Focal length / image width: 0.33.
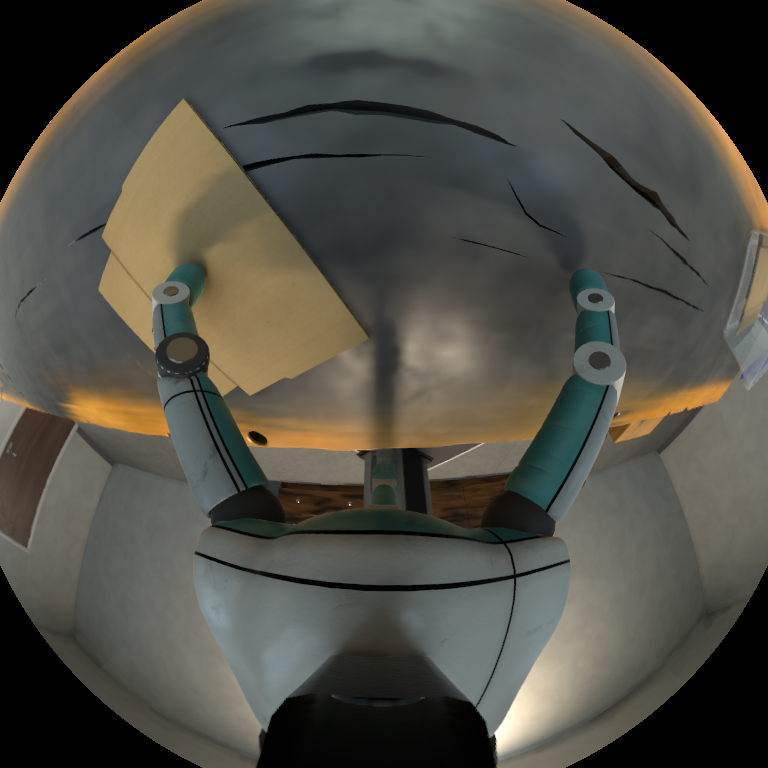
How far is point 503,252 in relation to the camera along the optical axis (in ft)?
0.305

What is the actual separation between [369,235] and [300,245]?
0.092 feet

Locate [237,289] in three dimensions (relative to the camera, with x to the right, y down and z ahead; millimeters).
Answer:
(-67, -43, 99)

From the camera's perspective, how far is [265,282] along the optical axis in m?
0.098

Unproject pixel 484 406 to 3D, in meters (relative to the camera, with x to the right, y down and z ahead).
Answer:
(0.068, 0.015, 0.164)

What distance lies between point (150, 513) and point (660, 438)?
22.559ft

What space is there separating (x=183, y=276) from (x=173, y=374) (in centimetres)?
5.2

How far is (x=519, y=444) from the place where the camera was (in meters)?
1.649

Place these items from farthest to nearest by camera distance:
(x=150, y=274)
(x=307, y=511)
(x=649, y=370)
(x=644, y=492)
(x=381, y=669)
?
1. (x=644, y=492)
2. (x=307, y=511)
3. (x=649, y=370)
4. (x=150, y=274)
5. (x=381, y=669)

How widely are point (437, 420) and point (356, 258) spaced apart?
11.9cm

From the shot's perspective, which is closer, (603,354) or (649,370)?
(603,354)

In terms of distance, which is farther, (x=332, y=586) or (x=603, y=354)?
(x=603, y=354)

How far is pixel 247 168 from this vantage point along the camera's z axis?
0.067 metres

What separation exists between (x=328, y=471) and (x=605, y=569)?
310.2cm

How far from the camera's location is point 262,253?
8.9 centimetres

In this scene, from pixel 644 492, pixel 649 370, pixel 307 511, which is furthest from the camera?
pixel 644 492

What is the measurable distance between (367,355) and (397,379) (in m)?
0.024

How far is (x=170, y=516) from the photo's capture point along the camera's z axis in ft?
6.362

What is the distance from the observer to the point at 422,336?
12.5 centimetres

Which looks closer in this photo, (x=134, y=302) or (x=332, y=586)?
(x=332, y=586)

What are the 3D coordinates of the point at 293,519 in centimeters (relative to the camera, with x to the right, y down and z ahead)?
(-71.2, 106.6, 173.5)

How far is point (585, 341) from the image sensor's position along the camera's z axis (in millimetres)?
63

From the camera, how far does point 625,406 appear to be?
0.176 meters
